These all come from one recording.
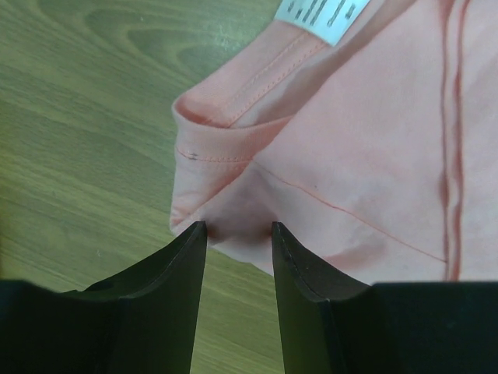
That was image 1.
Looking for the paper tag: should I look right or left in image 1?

right

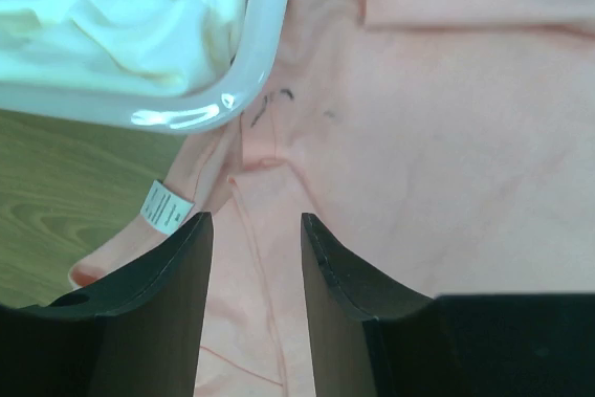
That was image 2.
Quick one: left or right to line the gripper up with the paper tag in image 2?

left

